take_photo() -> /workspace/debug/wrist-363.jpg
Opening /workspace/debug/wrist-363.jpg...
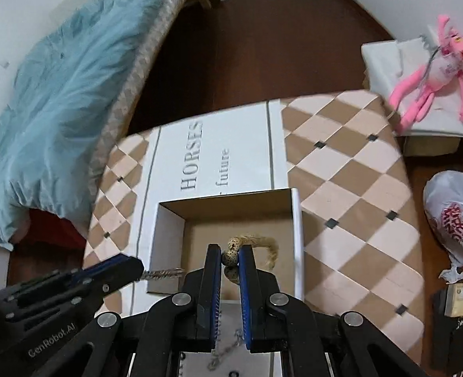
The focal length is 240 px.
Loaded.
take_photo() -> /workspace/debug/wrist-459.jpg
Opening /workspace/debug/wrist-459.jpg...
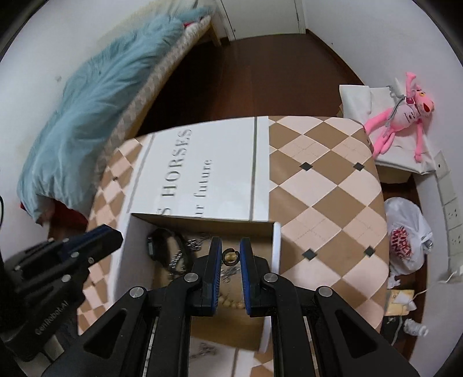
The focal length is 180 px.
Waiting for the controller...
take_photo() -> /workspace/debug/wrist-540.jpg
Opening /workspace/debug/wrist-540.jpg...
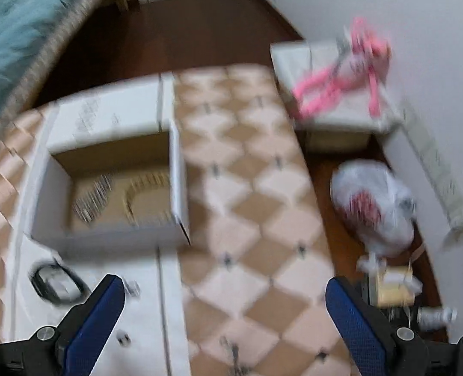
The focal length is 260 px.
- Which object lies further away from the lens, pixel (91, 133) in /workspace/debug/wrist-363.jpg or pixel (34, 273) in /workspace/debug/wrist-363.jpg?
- pixel (34, 273) in /workspace/debug/wrist-363.jpg
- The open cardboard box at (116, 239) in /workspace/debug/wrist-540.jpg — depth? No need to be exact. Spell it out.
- twenty-six centimetres
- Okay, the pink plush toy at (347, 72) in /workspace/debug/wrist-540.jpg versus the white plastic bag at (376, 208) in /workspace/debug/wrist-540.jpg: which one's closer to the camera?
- the white plastic bag
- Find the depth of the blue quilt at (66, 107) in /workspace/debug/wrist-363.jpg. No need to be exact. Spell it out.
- forty-eight centimetres
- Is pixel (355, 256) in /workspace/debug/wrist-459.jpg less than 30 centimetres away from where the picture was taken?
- yes
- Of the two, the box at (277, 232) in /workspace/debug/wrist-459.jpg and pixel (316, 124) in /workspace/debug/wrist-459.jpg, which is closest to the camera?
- the box at (277, 232) in /workspace/debug/wrist-459.jpg
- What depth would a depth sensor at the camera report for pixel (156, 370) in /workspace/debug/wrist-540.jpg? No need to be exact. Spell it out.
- twenty-two centimetres
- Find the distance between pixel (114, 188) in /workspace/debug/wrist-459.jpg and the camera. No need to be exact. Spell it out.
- thirty-four centimetres
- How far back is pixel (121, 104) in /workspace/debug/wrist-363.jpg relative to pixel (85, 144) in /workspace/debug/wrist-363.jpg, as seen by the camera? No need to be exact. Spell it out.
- fourteen centimetres
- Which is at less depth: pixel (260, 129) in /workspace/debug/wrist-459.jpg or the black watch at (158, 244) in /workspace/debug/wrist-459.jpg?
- the black watch at (158, 244) in /workspace/debug/wrist-459.jpg
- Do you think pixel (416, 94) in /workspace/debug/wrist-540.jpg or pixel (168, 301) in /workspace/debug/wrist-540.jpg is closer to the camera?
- pixel (168, 301) in /workspace/debug/wrist-540.jpg
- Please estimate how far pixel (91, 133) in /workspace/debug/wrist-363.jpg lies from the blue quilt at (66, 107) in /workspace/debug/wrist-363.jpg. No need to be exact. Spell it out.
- ten centimetres
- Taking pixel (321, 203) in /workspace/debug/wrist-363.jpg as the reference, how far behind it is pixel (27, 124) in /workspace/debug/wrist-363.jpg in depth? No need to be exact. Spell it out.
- forty-two centimetres
